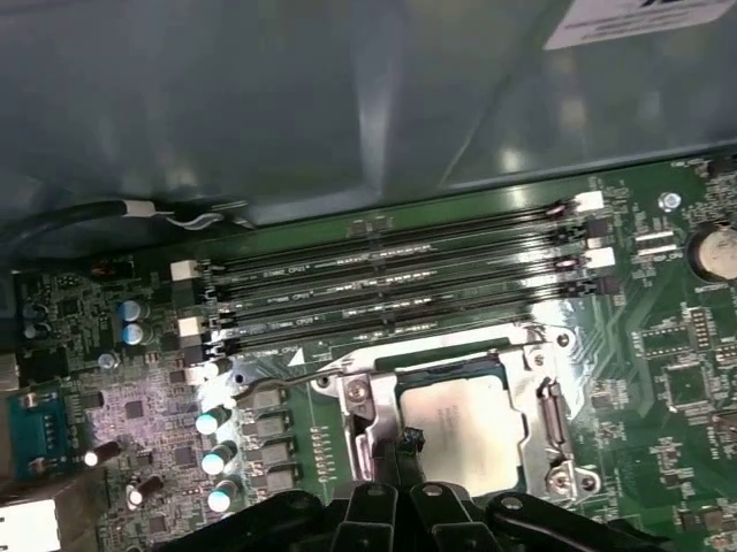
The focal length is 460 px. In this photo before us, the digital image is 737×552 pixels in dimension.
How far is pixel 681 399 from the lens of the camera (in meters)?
0.178

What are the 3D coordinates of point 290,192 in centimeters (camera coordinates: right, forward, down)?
(-2.6, 15.5, -3.0)

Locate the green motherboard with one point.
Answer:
(668, 381)

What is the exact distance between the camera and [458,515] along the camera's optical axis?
0.103 metres

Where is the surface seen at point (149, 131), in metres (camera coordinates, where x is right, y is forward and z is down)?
(-0.045, 0.093, -0.031)

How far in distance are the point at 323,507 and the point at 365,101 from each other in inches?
3.62

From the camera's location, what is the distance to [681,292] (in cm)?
18.0

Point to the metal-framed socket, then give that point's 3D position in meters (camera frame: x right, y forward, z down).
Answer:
[544, 405], at (0.067, 0.173, 0.047)

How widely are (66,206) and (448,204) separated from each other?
0.129m

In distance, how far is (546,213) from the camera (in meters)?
0.177

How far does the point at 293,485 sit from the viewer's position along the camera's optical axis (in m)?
0.172

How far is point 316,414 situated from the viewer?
7.03 inches

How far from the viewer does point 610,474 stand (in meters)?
0.177

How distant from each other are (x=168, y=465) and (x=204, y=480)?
0.61 inches

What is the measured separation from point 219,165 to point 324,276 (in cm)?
7.1

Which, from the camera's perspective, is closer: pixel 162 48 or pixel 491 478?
pixel 162 48

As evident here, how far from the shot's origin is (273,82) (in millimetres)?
81

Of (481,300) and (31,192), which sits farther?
(481,300)

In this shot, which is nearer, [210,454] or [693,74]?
[693,74]
